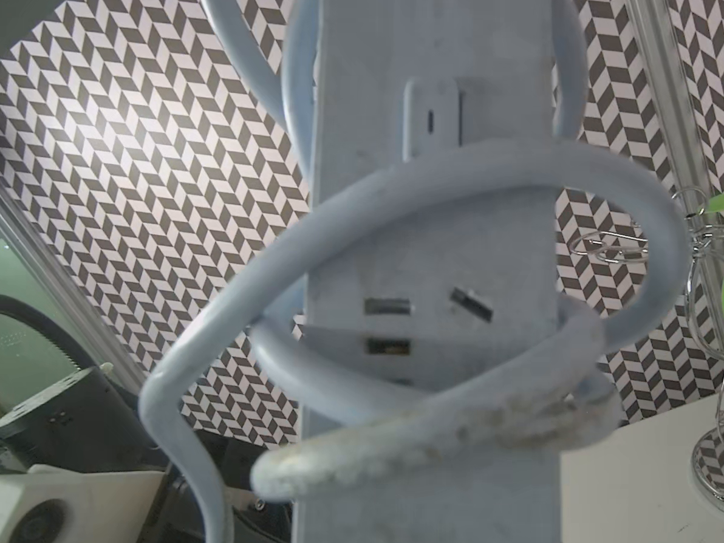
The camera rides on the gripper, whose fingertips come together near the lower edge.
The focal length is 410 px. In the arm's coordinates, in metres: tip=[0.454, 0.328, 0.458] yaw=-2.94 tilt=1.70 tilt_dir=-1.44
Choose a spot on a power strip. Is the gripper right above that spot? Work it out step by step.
Power strip: pixel (431, 254)
Where the gripper would land: (413, 532)
Gap right in the picture: about 0.030 m
Gap up in the picture: about -0.002 m
Picture right, in the arm's axes = (cos(yaw), sin(yaw)) = (cos(-2.94), sin(-2.94)) = (-0.980, -0.200)
Picture up, in the arm's axes = (-sin(yaw), cos(yaw)) = (0.200, -0.980)
Move = gap right * picture right + gap up * picture up = 0.030 * (-0.980, -0.200) + (-0.002) * (0.200, -0.980) = (-0.030, -0.004) m
Target = tip + move = (0.454, 0.328) + (-0.030, -0.004) = (0.424, 0.324) m
Length of the move = sqrt((-0.030)^2 + (-0.004)^2) = 0.030 m
Lined up (within 0.02 m)? 0.030 >= 0.02, so no
